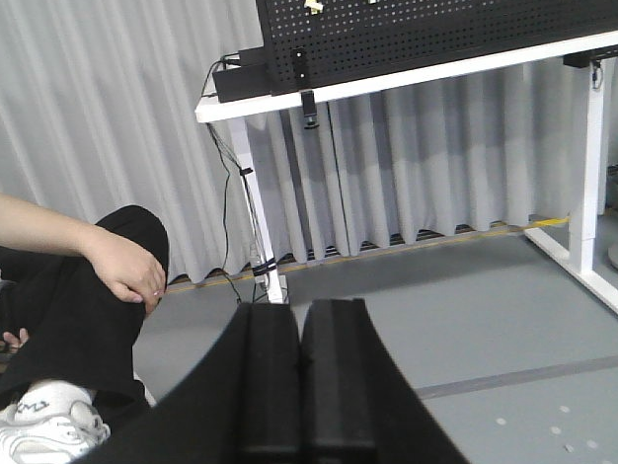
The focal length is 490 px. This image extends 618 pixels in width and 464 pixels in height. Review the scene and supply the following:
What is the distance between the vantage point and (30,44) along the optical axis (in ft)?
5.268

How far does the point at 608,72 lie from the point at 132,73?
1.812 meters

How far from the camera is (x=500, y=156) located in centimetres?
195.7

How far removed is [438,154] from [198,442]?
1928 millimetres

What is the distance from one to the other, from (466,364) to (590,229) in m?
0.638

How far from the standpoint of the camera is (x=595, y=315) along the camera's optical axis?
150.3 centimetres

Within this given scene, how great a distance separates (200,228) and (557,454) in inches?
55.64

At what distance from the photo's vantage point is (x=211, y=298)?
194.1 centimetres

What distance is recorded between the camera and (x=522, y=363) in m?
1.364

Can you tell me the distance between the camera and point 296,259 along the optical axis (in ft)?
6.649

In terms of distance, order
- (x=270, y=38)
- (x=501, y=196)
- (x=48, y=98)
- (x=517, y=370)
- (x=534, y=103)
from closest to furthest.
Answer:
(x=270, y=38)
(x=517, y=370)
(x=48, y=98)
(x=534, y=103)
(x=501, y=196)

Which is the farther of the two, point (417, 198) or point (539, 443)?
point (417, 198)

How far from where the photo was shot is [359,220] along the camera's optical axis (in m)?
2.002

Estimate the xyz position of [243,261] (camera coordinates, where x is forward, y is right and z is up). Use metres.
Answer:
(2.040, -0.273, -0.121)

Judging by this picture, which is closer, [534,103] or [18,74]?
[18,74]

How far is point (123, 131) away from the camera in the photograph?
178.1cm

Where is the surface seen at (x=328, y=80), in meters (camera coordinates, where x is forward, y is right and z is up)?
(1.098, 0.044, 0.345)

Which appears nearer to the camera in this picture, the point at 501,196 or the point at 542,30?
the point at 542,30

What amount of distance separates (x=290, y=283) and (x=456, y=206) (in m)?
0.751

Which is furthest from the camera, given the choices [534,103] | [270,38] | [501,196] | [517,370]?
[501,196]

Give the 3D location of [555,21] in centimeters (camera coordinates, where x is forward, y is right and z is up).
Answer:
(109.8, 55.4, 47.5)

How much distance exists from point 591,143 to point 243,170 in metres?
1.038

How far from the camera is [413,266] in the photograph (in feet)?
6.303
